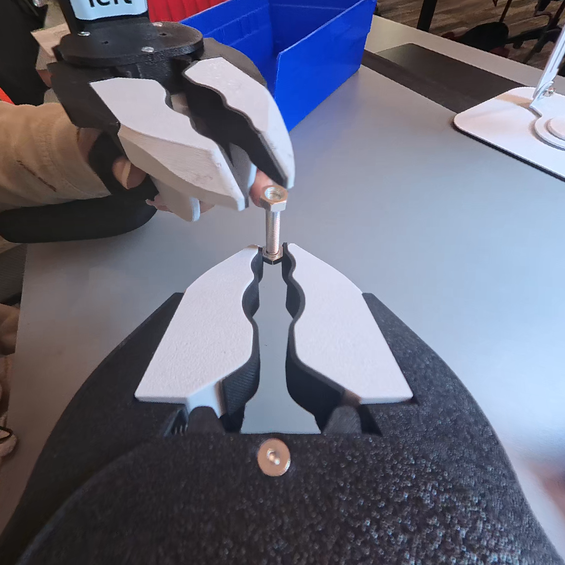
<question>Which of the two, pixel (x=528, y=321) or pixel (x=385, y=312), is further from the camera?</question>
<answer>Pixel (x=528, y=321)</answer>
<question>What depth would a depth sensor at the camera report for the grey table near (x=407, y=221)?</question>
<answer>Approximately 27.2 centimeters</answer>
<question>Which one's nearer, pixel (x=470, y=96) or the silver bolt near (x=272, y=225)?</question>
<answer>The silver bolt near (x=272, y=225)</answer>
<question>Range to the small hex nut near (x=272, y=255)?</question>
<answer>Approximately 12.3 centimeters</answer>
